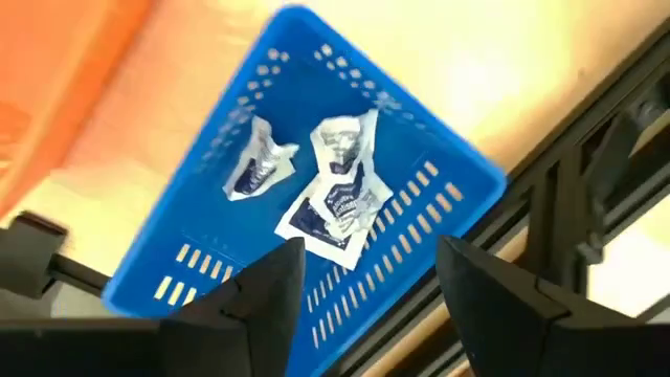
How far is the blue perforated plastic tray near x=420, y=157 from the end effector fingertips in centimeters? 9.7 cm
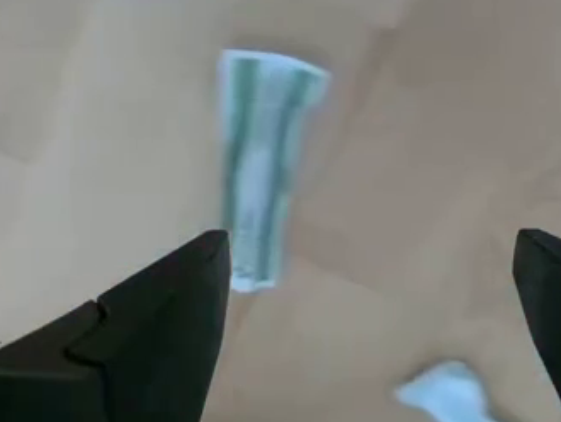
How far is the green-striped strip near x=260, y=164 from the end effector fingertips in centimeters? 8.4 cm
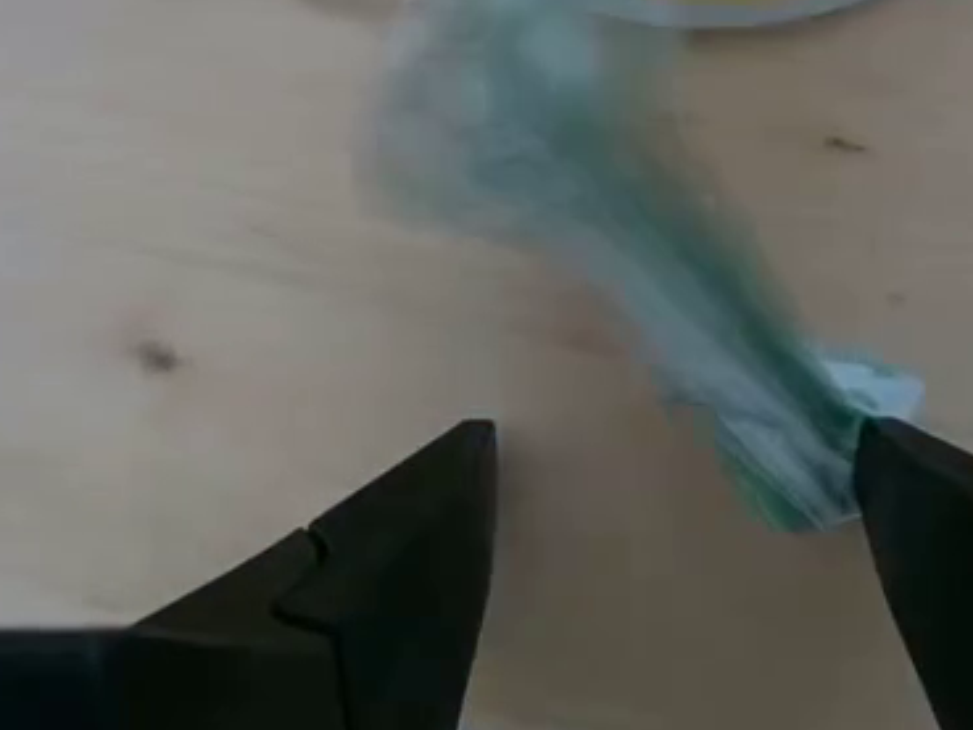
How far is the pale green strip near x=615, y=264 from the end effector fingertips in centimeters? 2.5 cm
